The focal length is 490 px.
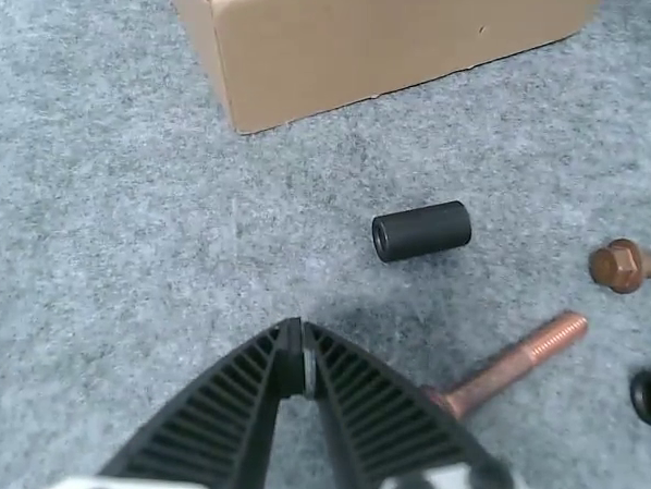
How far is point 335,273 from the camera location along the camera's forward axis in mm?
190

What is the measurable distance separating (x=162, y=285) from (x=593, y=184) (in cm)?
18.4

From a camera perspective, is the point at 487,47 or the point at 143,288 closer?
the point at 143,288

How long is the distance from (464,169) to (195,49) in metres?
0.14

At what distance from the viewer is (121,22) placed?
24.8cm

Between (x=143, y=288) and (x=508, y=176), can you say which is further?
(x=508, y=176)

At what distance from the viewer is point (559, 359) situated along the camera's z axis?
6.99 inches

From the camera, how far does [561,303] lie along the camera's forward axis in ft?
0.62

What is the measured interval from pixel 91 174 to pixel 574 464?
211 mm

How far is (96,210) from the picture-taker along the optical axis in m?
0.20

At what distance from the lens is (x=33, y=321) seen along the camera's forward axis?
0.18 meters

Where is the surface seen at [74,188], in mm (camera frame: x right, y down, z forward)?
(-102, -23, 203)

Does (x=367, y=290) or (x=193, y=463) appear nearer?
(x=193, y=463)

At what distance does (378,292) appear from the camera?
187 millimetres

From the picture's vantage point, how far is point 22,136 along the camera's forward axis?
214mm

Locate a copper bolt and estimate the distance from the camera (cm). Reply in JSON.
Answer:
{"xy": [514, 363], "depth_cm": 16.6}

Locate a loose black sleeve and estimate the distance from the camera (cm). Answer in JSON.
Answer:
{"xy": [421, 230], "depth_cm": 18.2}

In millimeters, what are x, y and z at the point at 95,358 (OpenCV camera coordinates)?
(-80, 40, 172)

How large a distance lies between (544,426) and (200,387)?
0.12 meters
